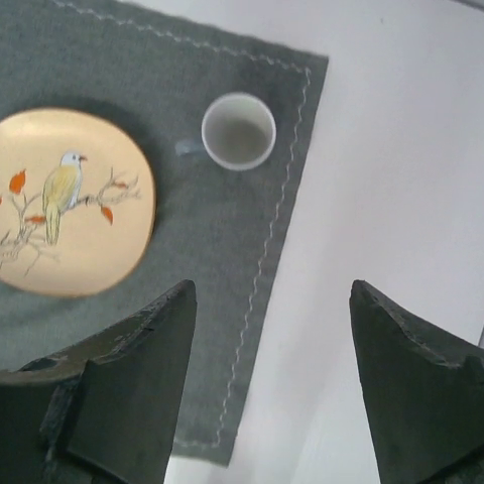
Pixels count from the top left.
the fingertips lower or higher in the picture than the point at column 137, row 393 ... higher
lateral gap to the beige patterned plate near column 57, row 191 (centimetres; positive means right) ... -24
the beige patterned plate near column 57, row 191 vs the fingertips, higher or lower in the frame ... higher
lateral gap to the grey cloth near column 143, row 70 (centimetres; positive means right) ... -15
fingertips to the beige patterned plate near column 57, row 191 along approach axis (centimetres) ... 23
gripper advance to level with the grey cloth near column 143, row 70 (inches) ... 14
